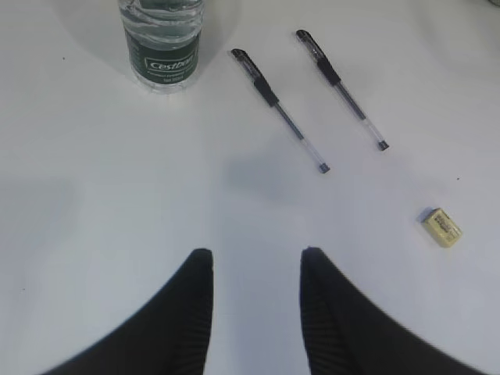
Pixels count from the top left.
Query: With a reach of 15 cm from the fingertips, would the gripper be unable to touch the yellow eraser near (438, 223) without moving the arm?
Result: Yes
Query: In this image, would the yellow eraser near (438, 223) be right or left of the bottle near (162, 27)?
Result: right
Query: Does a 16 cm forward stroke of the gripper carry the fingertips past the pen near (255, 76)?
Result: No
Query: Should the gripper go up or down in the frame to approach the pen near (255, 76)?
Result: up
